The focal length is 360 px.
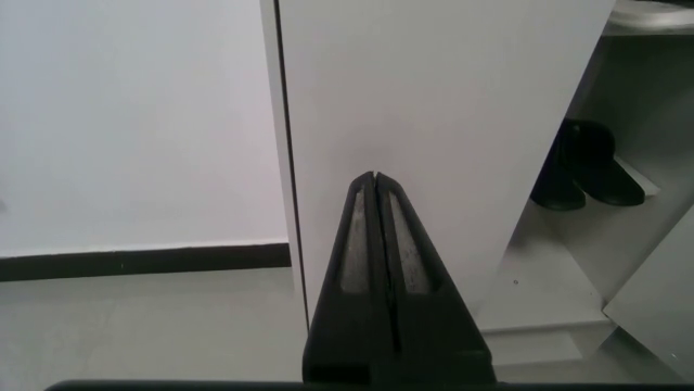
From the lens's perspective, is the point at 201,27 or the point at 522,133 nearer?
the point at 522,133

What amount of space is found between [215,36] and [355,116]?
31.0cm

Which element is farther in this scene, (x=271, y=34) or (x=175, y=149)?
(x=175, y=149)

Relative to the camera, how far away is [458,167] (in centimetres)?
30.9

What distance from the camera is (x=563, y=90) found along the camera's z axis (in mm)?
274

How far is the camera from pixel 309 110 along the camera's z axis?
255mm

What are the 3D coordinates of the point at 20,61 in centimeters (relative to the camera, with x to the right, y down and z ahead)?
(-43.1, -18.4, 46.6)

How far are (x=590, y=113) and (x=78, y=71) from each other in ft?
2.483

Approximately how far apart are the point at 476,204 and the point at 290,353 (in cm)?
43.8

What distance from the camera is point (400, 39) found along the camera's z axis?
23.3cm

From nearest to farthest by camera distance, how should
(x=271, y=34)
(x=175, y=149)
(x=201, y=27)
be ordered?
(x=271, y=34) → (x=201, y=27) → (x=175, y=149)

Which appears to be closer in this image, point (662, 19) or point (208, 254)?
point (662, 19)

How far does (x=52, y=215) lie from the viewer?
627 millimetres

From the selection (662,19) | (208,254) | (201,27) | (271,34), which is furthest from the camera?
(208,254)

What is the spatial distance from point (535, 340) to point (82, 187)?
823 mm

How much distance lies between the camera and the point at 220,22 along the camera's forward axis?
1.493 ft

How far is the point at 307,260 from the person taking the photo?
35.7 cm

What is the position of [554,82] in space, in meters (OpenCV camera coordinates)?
(0.158, -0.090, 0.268)

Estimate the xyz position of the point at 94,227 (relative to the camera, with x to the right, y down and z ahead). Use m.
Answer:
(-0.465, 0.050, 0.651)

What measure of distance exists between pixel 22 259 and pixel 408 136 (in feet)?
2.612

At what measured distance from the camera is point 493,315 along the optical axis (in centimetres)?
53.1

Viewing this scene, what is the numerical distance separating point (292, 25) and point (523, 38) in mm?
158

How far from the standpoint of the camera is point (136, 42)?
0.462 meters
